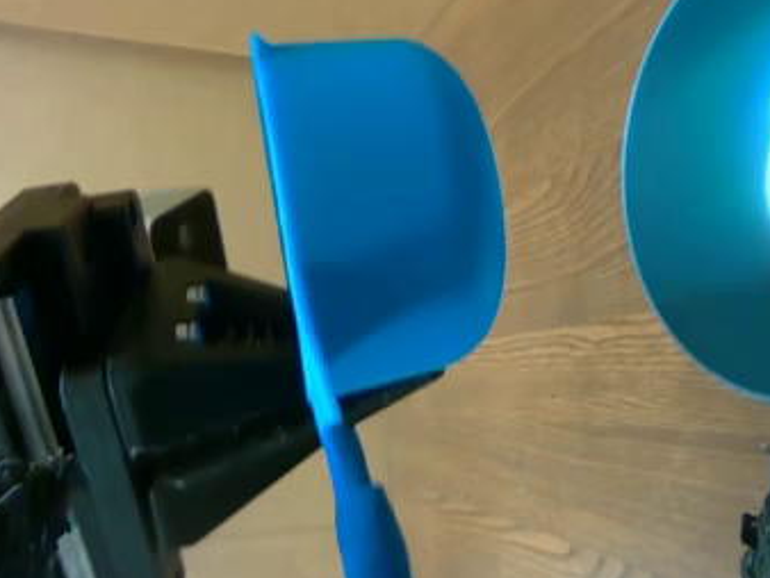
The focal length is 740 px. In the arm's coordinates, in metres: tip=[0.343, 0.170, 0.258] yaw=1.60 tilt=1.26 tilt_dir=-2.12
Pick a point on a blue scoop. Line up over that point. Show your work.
Blue scoop: at (381, 155)
Spot straight below the gripper: right of the image
Gap right in the image ≈ -0.038 m
Gap up in the image ≈ 0.054 m
Image right, in the arm's axes = (cos(yaw), sin(yaw)) = (cos(1.60), sin(1.60)) = (-0.029, 1.000)
Image up, in the arm's axes = (-sin(yaw), cos(yaw)) = (-1.000, -0.029)
Move = gap right · image right + gap up · image up = -0.038 · (-0.029, 1.000) + 0.054 · (-1.000, -0.029) = (-0.053, -0.040) m
New position = tip + move = (0.343, 0.170) + (-0.053, -0.040) = (0.290, 0.130) m
Distance to move = √((-0.053)² + (-0.040)²) = 0.066 m
Already lined up (within 0.02 m)? 0.066 ≥ 0.02, so no
